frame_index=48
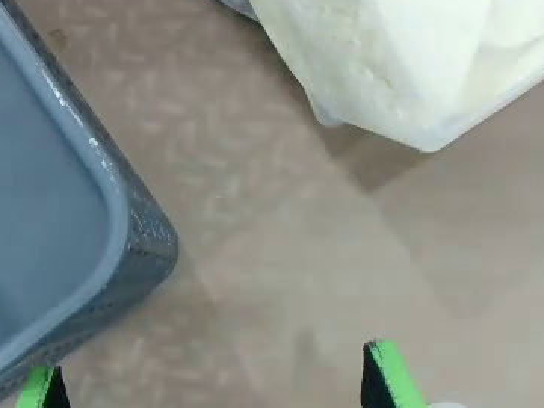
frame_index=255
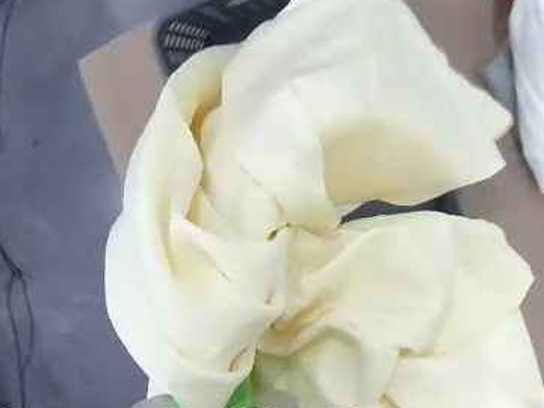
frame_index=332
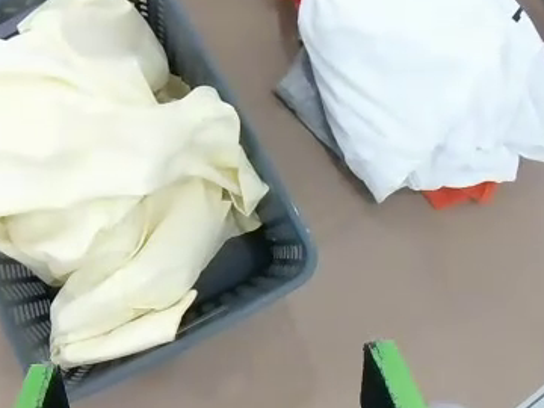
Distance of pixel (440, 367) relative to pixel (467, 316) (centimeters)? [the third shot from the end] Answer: about 2.7 cm
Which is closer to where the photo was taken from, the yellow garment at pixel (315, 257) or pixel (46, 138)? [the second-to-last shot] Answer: the yellow garment at pixel (315, 257)
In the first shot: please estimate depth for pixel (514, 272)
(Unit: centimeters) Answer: about 24.5 cm
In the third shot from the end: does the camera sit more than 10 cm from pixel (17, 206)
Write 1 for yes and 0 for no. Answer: 1
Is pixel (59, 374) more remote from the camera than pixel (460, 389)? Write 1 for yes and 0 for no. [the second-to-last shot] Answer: 1
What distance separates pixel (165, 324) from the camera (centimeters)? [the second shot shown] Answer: about 12.2 cm
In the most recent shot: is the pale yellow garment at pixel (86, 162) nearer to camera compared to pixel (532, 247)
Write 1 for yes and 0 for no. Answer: 1
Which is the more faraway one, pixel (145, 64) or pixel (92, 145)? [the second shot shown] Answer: pixel (92, 145)
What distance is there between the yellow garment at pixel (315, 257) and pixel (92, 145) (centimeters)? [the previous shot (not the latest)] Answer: about 158.9 cm
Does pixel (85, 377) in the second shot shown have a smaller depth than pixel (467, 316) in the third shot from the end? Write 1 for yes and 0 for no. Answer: 0
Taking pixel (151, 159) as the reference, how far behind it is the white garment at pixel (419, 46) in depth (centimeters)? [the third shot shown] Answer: about 12.7 cm
